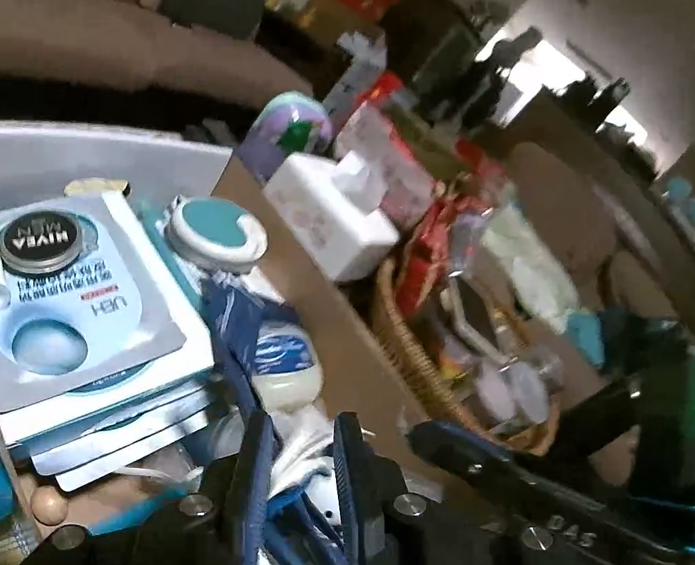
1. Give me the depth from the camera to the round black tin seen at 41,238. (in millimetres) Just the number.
213
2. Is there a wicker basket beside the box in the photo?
Yes, there is.
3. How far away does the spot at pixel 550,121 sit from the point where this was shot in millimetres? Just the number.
1714
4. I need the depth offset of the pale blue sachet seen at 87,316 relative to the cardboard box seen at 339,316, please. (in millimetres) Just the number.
-128
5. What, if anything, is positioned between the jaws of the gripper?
A white, crumpled, flexible item appears between the jaws, although it is unclear whether they are gripping it.
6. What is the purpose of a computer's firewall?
A firewall monitors network traffic and blocks connections that its security rules do not permit.
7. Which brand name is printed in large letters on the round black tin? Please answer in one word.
Nivea
